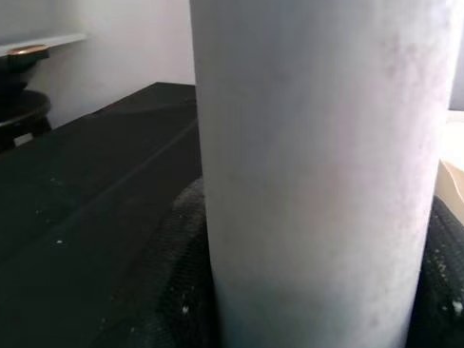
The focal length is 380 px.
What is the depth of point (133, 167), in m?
0.502
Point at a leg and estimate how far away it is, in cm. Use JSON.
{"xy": [321, 139], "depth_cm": 5.0}
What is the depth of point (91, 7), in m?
0.801
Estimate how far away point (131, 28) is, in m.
0.798
